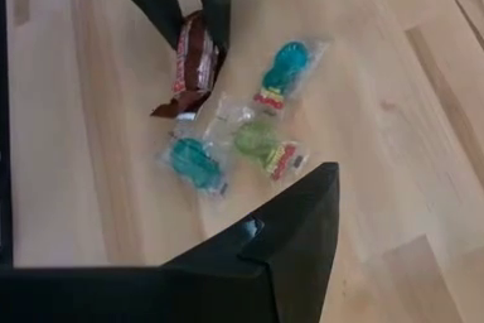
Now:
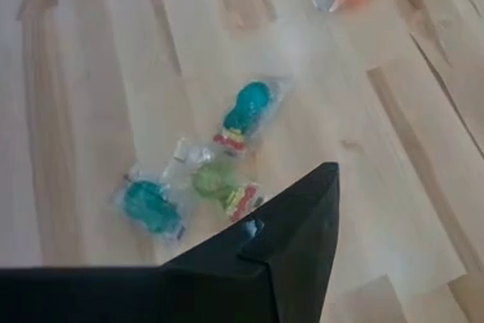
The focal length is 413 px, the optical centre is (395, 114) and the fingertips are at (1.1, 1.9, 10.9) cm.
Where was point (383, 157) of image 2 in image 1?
[422, 118]
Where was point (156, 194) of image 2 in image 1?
[200, 151]
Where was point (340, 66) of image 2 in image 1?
[378, 25]
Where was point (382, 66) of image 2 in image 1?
[421, 25]
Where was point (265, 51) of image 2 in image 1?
[302, 10]
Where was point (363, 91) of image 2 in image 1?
[402, 51]
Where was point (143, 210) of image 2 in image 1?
[188, 166]
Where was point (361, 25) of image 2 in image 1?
out of view
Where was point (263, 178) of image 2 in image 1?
[302, 137]
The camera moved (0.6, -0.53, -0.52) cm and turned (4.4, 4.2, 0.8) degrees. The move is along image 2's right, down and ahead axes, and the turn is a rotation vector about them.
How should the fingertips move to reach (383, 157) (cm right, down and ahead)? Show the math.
In image 1: (422, 118)
Lens distortion: small
Corrected for the turn = (422, 118) rotated by (-4.4, -4.2, -0.8) degrees = (392, 150)
Disparity in x = 392 - 383 = 9 px, too small to triangulate
Depth ≈ 28.0 cm
Right of the camera = (x - centre x) × depth / focal length = (383 - 395) × 28.0 / 413 = -0.8 cm
Down from the camera = (y - centre y) × depth / focal length = (157 - 114) × 28.0 / 413 = 2.9 cm
From the fingertips = (right, down, depth) - fingertips = (-0.8, 2.9, 28.0) - (1.1, 1.9, 10.9) = (-1.9, 1.0, 17.1) cm
Between the fingers? no
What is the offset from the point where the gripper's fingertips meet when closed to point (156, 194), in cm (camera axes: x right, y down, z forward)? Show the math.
In image 1: (200, 151)
Lens distortion: small
Corrected for the turn = (200, 151) rotated by (-4.4, -4.2, -0.8) degrees = (160, 188)
Disparity in y = 188 - 194 = -6 px, too small to triangulate
Depth ≈ 27.5 cm
Right of the camera ≈ -16.1 cm
Down from the camera ≈ 5.4 cm
From the fingertips = (right, down, depth) - fingertips = (-16.1, 5.4, 27.5) - (1.1, 1.9, 10.9) = (-17.2, 3.5, 16.6) cm
Between the fingers? no
